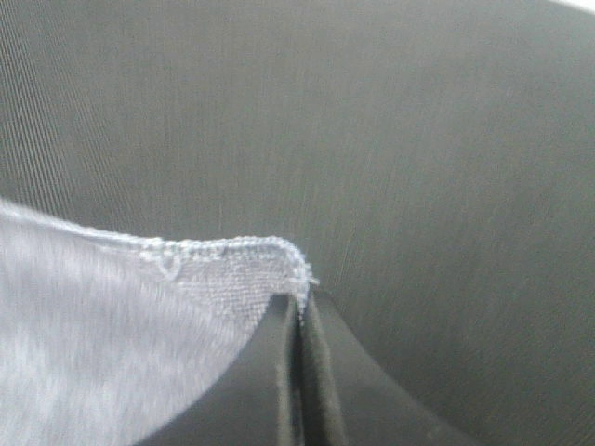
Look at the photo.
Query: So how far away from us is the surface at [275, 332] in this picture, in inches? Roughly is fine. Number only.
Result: 4
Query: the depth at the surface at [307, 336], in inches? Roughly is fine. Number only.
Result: 4
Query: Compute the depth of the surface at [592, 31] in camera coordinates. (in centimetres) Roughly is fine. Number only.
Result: 45
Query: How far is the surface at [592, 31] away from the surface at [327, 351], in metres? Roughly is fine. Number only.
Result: 0.50
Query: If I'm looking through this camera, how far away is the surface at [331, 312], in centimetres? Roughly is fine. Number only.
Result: 10
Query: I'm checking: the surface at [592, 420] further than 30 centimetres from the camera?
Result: no
